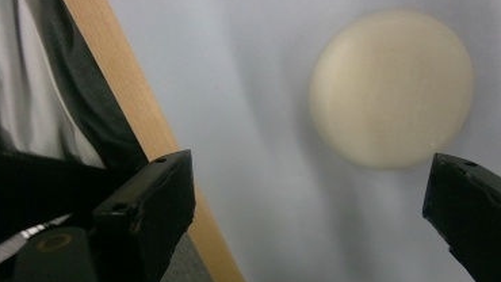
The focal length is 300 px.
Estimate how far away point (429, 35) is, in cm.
10.9
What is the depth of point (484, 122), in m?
0.15
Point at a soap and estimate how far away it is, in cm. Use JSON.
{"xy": [390, 88], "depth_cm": 11.4}
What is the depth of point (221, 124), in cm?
16.2
